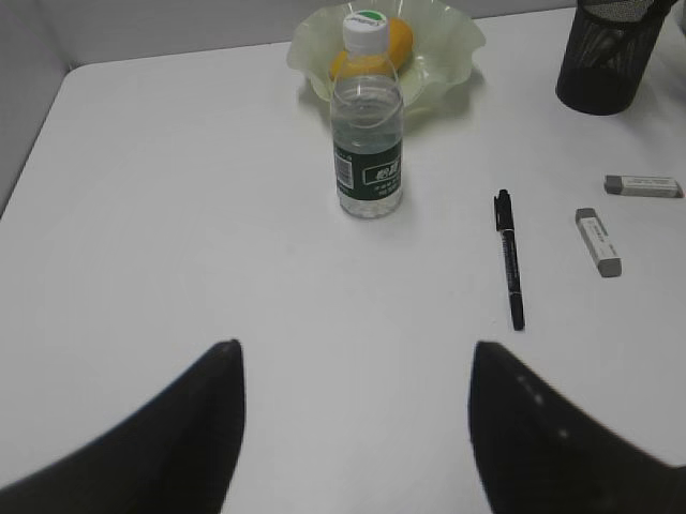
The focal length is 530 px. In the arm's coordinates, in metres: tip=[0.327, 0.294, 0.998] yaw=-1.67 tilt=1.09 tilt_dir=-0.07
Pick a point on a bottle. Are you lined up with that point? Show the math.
Bottle: pixel (367, 139)
Going straight down, the gripper lands: below the image
Offset right in the image ≈ 0.006 m
Offset up in the image ≈ 0.276 m
Image right, in the arm's axes = (cos(yaw), sin(yaw)) = (cos(-1.67), sin(-1.67)) = (-0.099, -0.995)
Image up, in the arm's axes = (-sin(yaw), cos(yaw)) = (0.995, -0.099)
Move = offset right × image right + offset up × image up = 0.006 × (-0.099, -0.995) + 0.276 × (0.995, -0.099) = (0.274, -0.033) m
Goal = tip + move = (0.327, 0.294) + (0.274, -0.033) = (0.601, 0.261) m
Length of the move = √(0.274² + (-0.033)²) = 0.276 m
Lined up (within 0.02 m)? 0.276 ≥ 0.02, so no
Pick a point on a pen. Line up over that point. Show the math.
Pen: pixel (509, 258)
Going straight down, the gripper lands: below the image
Offset right in the image ≈ 0.119 m
Offset up in the image ≈ 0.219 m
Image right, in the arm's axes = (cos(yaw), sin(yaw)) = (cos(-1.67), sin(-1.67)) = (-0.099, -0.995)
Image up, in the arm's axes = (-sin(yaw), cos(yaw)) = (0.995, -0.099)
Move = offset right × image right + offset up × image up = 0.119 × (-0.099, -0.995) + 0.219 × (0.995, -0.099) = (0.206, -0.140) m
Goal = tip + move = (0.327, 0.294) + (0.206, -0.140) = (0.533, 0.154) m
Length of the move = √(0.206² + (-0.140)²) = 0.249 m
Lined up already (within 0.02 m)? 0.249 ≥ 0.02, so no
